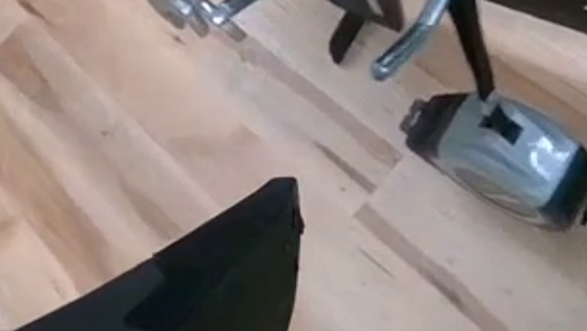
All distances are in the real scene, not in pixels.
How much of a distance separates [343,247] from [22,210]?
21.9cm

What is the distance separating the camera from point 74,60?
1.495 ft

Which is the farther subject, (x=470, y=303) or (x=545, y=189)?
(x=470, y=303)

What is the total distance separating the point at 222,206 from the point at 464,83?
156 mm

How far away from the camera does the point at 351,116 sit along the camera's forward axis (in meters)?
0.358

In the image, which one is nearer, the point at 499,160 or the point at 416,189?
the point at 499,160

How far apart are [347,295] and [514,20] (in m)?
0.177

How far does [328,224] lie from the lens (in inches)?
13.61

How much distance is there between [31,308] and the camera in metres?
0.406

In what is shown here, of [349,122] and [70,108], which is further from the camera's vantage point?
[70,108]

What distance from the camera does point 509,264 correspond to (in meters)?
0.302

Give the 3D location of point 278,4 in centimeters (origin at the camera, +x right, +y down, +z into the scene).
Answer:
(-0.9, -10.4, 40.1)

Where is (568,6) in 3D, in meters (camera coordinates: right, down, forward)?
(0.141, -0.081, 0.297)

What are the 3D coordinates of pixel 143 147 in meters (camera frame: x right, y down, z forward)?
(-0.091, -0.013, 0.410)

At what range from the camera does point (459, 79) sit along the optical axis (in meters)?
0.338

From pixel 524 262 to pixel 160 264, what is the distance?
259 millimetres

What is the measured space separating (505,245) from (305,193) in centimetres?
11.3

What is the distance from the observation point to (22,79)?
0.469 m

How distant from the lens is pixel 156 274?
0.245ft

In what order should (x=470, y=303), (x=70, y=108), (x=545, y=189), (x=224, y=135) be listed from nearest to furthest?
(x=545, y=189) < (x=470, y=303) < (x=224, y=135) < (x=70, y=108)

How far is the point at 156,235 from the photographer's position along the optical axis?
0.387m

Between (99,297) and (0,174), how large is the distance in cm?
41.6

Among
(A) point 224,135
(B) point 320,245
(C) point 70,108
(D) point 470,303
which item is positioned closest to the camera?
(D) point 470,303
